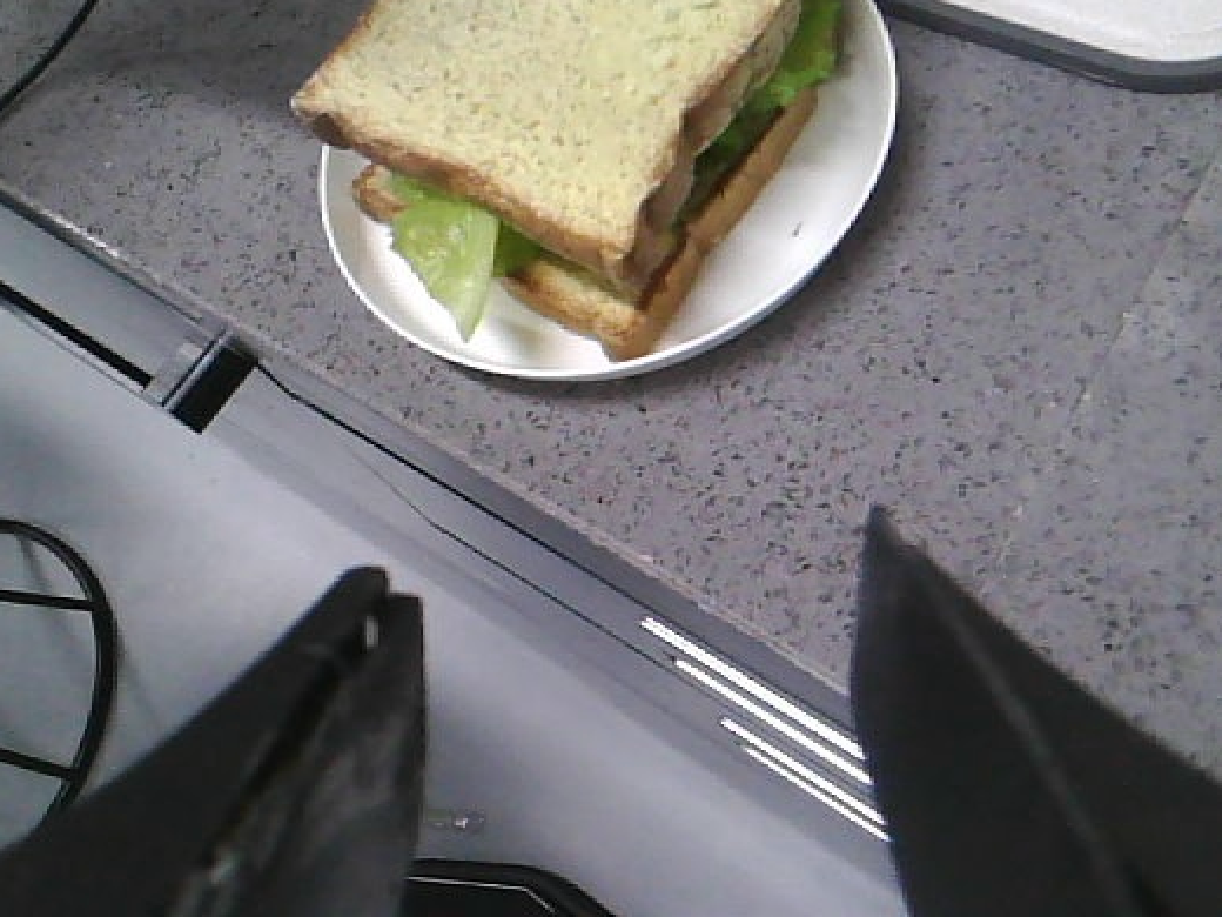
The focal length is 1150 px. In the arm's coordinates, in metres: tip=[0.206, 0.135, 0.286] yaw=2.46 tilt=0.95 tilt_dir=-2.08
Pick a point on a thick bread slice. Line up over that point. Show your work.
Thick bread slice: at (612, 5)
Going straight down, the gripper lands at: (824, 885)
Error right in the picture ≈ -0.026 m
Error up in the picture ≈ 0.208 m
Picture right, in the arm's axes = (cos(yaw), sin(yaw)) = (cos(2.46), sin(2.46)) = (-0.777, 0.630)
Picture up, in the arm's axes = (-sin(yaw), cos(yaw)) = (-0.630, -0.777)
Move = error right × picture right + error up × picture up = -0.026 × (-0.777, 0.630) + 0.208 × (-0.630, -0.777) = (-0.111, -0.178) m
New position = tip + move = (0.206, 0.135) + (-0.111, -0.178) = (0.095, -0.043) m
Distance to move = √((-0.111)² + (-0.178)²) = 0.210 m
Lined up before the move (within 0.02 m)? 0.210 ≥ 0.02, so no
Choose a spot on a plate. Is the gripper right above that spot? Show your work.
Plate: at (821, 186)
Going straight down, the gripper lands at: (824, 885)
Error right in the picture ≈ 0.022 m
Error up in the picture ≈ 0.184 m
Picture right, in the arm's axes = (cos(yaw), sin(yaw)) = (cos(2.46), sin(2.46)) = (-0.777, 0.630)
Picture up, in the arm's axes = (-sin(yaw), cos(yaw)) = (-0.630, -0.777)
Move = error right × picture right + error up × picture up = 0.022 × (-0.777, 0.630) + 0.184 × (-0.630, -0.777) = (-0.133, -0.129) m
New position = tip + move = (0.206, 0.135) + (-0.133, -0.129) = (0.073, 0.006) m
Distance to move = √((-0.133)² + (-0.129)²) = 0.185 m
Lined up (within 0.02 m)? 0.185 ≥ 0.02, so no
